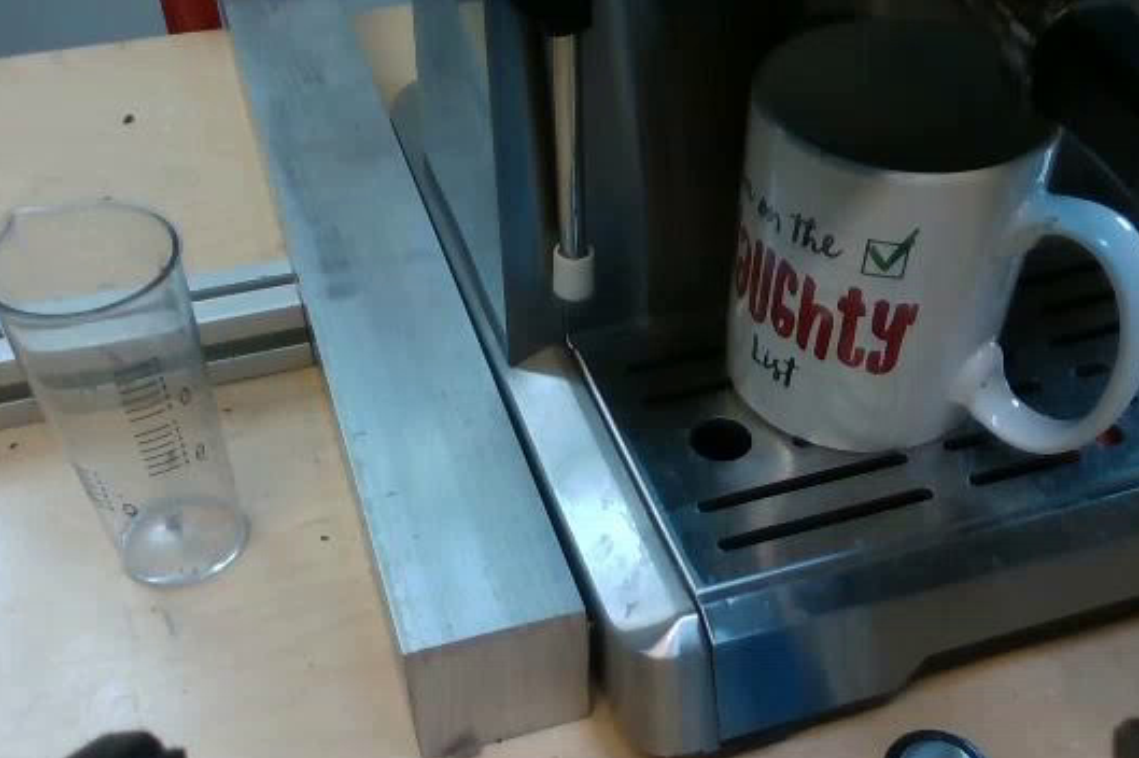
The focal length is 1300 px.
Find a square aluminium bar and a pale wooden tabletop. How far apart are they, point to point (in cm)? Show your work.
Square aluminium bar: pixel (431, 520), depth ≈ 37.4 cm
Pale wooden tabletop: pixel (313, 692), depth ≈ 39.5 cm
Difference across the image ≈ 6.5 cm
Depth difference = 39.5 - 37.4 = 2.1 cm
Straight-line distance = sqrt(difference across the image^2 + depth difference^2) = sqrt(6.5^2 + 2.1^2) = 6.8 cm
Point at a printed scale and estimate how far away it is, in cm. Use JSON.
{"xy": [158, 429], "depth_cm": 37.2}
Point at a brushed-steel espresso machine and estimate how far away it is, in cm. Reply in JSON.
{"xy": [647, 627], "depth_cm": 34.6}
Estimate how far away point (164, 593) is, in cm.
41.9
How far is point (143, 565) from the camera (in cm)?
41.5
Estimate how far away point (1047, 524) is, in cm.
37.1
